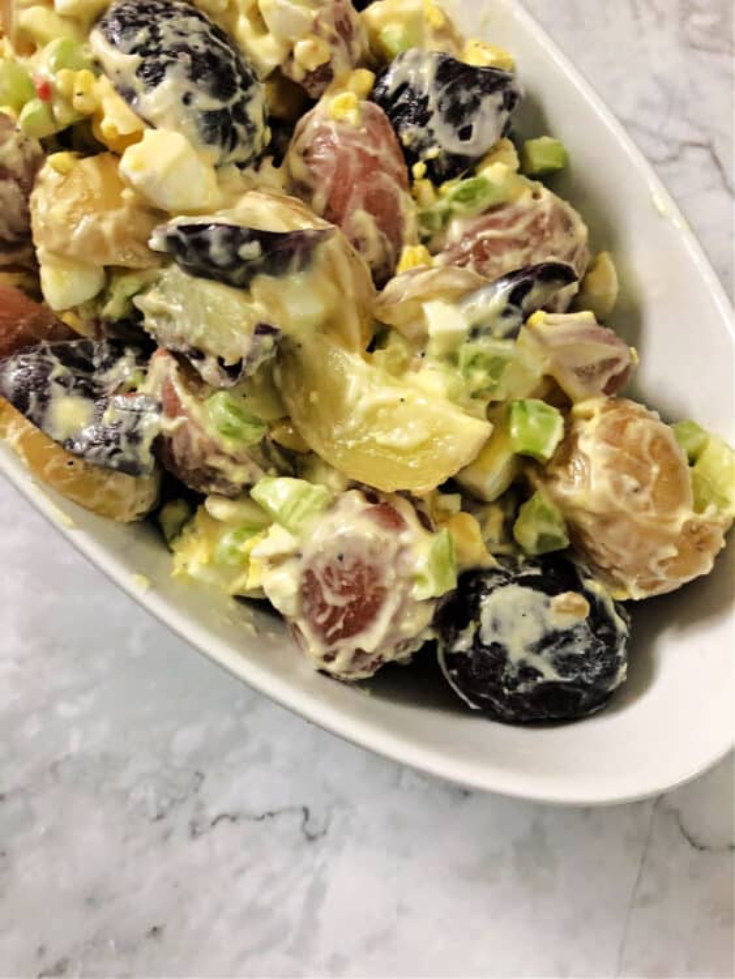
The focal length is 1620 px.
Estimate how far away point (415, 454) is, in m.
0.287
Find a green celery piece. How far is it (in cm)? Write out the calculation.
Position in the image: (461, 202)
Endpoints: (419, 222), (504, 183)
Apparent span = √((504 - 419)² + (222 - 183)²) = 94 px
True span ≈ 1.8 cm
Distance from the camera = focal length · true span / apparent span = 1620 · 1.8 / 94 = 31.0 cm
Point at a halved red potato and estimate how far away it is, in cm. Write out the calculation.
Position in the image: (357, 586)
Endpoints: (342, 678), (370, 495)
Apparent span = √((370 - 342)² + (678 - 495)²) = 185 px
True span ≈ 3.3 cm
Distance from the camera = focal length · true span / apparent span = 1620 · 3.3 / 185 = 28.9 cm
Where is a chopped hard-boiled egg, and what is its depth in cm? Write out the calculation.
Position in the image: (170, 172)
Endpoints: (128, 146), (217, 204)
Apparent span = √((217 - 128)² + (204 - 146)²) = 106 px
True span ≈ 1.9 cm
Distance from the camera = focal length · true span / apparent span = 1620 · 1.9 / 106 = 29.0 cm
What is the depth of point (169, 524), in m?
0.310
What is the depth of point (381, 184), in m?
0.307
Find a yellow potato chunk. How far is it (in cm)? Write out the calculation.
Position in the image: (374, 420)
Endpoints: (277, 368), (465, 465)
Apparent span = √((465 - 277)² + (465 - 368)²) = 212 px
True span ≈ 3.8 cm
Distance from the camera = focal length · true span / apparent span = 1620 · 3.8 / 212 = 29.0 cm
